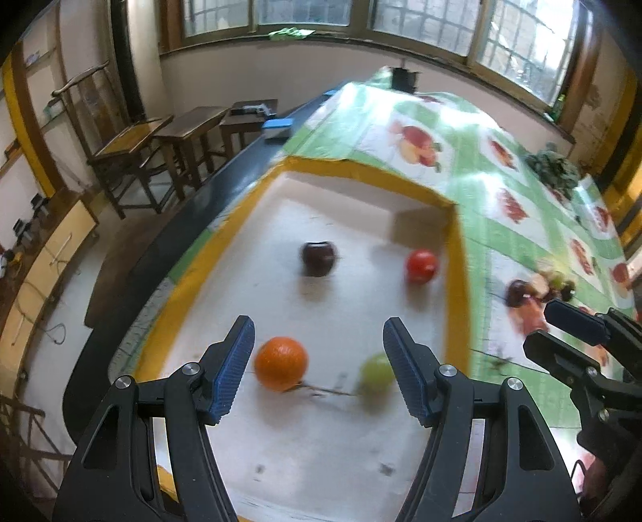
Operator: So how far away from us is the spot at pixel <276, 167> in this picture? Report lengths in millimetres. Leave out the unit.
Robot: 232
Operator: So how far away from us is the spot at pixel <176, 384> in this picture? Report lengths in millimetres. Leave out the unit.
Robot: 64
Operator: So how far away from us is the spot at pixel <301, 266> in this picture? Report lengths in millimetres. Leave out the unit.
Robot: 208
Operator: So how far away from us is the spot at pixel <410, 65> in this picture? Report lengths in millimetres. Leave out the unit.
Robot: 896
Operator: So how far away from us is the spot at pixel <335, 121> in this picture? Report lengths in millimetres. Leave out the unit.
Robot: 313
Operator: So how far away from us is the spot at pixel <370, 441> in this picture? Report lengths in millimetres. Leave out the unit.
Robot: 135
